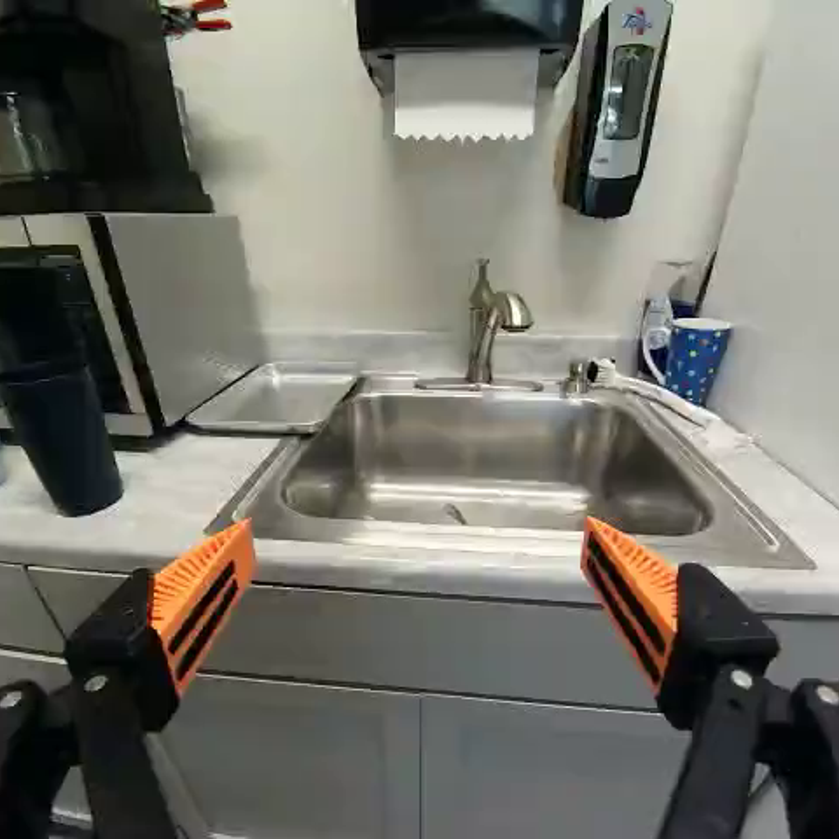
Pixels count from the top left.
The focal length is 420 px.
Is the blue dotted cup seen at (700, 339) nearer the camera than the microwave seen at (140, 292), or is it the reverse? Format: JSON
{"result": "microwave"}

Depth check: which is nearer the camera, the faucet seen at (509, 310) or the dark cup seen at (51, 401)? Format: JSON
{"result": "dark cup"}

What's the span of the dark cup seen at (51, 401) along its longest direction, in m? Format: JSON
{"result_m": 0.18}

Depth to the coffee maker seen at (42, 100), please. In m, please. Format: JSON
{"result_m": 0.55}

